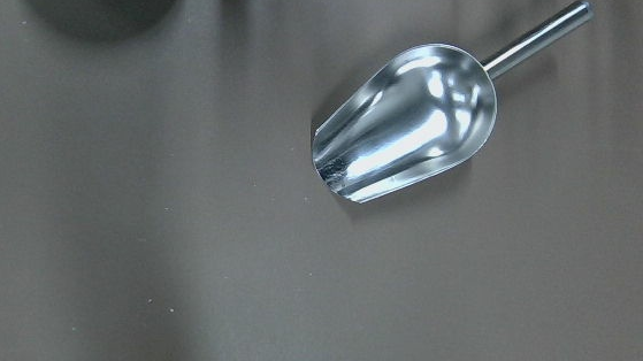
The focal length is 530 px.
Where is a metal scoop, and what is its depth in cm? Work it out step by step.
Location: (421, 115)
Edge pixels: (432, 45), (482, 144)
Span in the image = √((482 - 432)² + (144 - 45)²) = 111 px
Real span ≈ 8.6 cm
Depth = focal length · real span / span in the image = 530 · 8.6 / 111 = 41.1 cm
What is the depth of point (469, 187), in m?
0.45
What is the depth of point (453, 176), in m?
0.45
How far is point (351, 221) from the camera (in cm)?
44.5
